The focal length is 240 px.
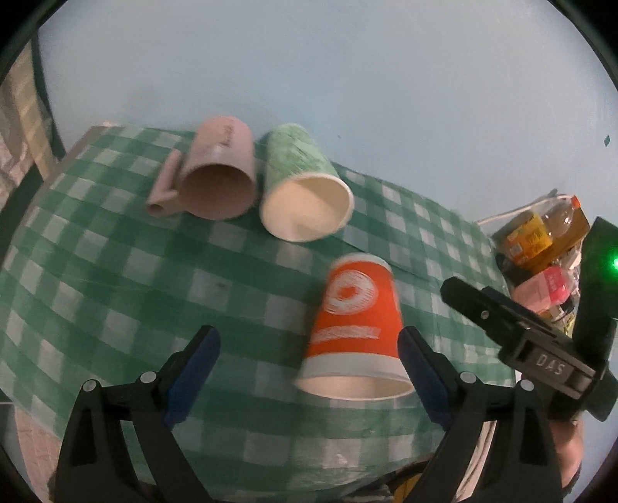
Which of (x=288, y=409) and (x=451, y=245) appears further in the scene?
(x=451, y=245)

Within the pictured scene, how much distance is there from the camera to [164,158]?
0.781ft

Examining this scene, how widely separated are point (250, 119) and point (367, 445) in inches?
15.89

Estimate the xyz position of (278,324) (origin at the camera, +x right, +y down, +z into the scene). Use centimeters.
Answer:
(-2.5, 5.5, 19.9)

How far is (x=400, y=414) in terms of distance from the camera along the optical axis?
19.3 centimetres

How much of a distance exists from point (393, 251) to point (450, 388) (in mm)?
252

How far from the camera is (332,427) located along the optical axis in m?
0.169

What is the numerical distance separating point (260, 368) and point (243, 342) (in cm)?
2.6

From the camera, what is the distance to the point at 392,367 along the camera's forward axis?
133 mm

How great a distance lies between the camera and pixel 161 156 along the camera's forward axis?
0.780 feet

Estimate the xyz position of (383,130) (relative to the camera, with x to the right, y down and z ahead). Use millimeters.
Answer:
(108, -183, 289)

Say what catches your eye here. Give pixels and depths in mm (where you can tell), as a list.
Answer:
- table [96, 279]
- green paper cup [304, 193]: 254 mm
- pink cup [218, 174]: 232 mm
- orange cup [353, 329]: 157 mm
- pink pack [545, 290]

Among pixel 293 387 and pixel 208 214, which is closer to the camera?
pixel 293 387

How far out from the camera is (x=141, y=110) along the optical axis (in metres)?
0.233

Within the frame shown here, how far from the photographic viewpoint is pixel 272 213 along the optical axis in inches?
8.71

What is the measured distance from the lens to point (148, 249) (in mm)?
184

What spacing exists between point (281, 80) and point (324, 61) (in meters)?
0.058
